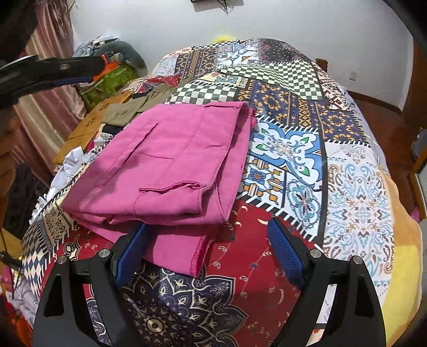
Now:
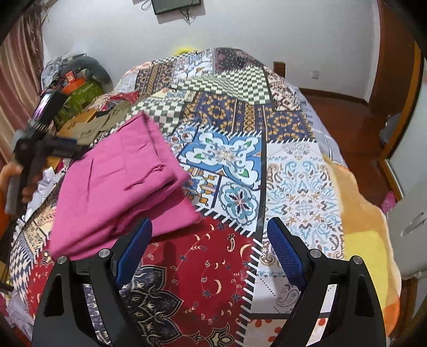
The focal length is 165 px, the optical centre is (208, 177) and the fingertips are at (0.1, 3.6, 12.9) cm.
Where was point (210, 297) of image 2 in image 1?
[273, 308]
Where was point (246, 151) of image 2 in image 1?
[304, 147]
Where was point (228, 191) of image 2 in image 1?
[295, 189]
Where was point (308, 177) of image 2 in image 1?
[366, 183]
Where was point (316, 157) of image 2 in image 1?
[372, 163]
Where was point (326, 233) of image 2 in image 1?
[381, 243]
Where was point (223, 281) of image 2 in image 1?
[286, 290]
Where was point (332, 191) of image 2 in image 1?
[386, 200]
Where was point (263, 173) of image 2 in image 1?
[324, 173]
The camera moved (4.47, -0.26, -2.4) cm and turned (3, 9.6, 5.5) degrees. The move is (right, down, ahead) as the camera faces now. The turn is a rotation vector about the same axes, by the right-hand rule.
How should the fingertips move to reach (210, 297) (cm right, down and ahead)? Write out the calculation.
Same point in image 1: (273, 308)
Lens distortion: too large to triangulate
Depth ≈ 11.9 cm
Right of the camera ≈ 0.2 cm
Down from the camera ≈ 10.8 cm
Offset = (right, down, depth) - fingertips = (0.2, 10.8, 11.9) - (0.1, 3.6, 12.9) = (0.1, 7.2, -1.0) cm
Between the fingers? no
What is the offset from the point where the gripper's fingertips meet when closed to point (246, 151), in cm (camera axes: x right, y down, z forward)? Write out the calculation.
Same point in image 1: (304, 147)
Lens distortion: too large to triangulate
Depth ≈ 28.3 cm
Right of the camera ≈ 6.7 cm
Down from the camera ≈ -4.6 cm
Offset = (right, down, depth) - fingertips = (6.7, -4.6, 28.3) - (0.1, 3.6, 12.9) = (6.6, -8.2, 15.4) cm
Between the fingers? no
